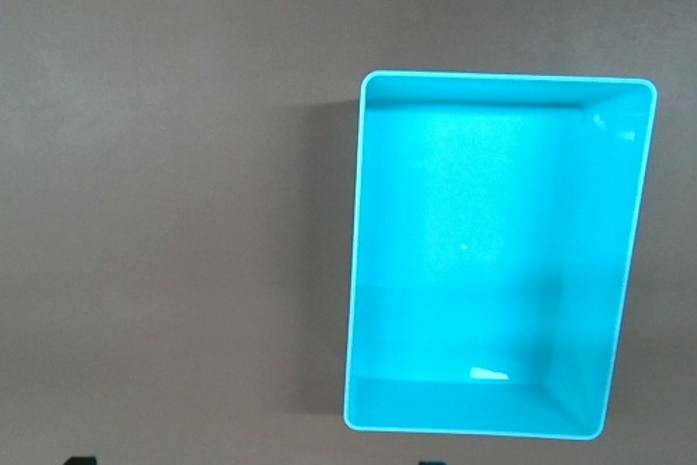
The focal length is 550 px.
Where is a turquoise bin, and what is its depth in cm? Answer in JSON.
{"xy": [499, 190], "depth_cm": 55.6}
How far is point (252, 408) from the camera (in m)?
0.618
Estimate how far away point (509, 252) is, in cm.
56.9
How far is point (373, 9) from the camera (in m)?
0.524
